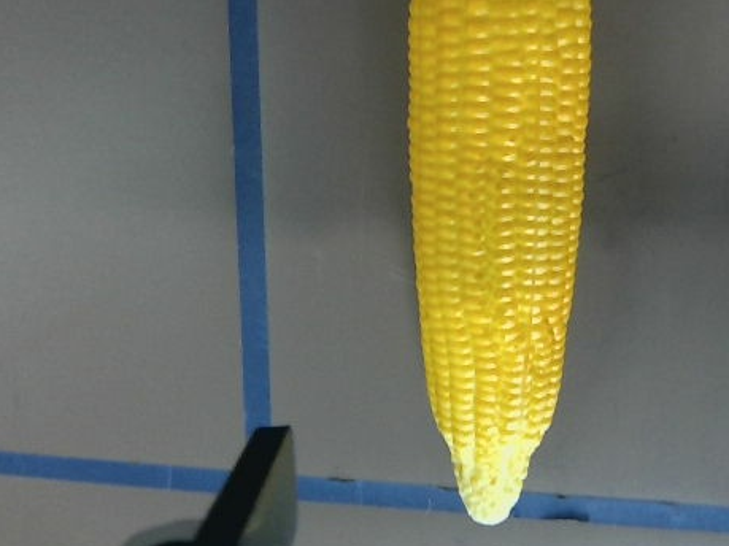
- How far is the corn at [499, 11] beyond where the jaws currently end, along the gripper axis?
A) 0.017 meters B) 0.025 meters C) 0.011 meters D) 0.039 meters
- D)
- In the eye-in-hand camera, how far vertically is the corn from the gripper's approach line?
A) down by 0.097 meters B) up by 0.097 meters
- B)
- Measure the sideways offset of the corn from the jaws.
- Left by 0.001 meters
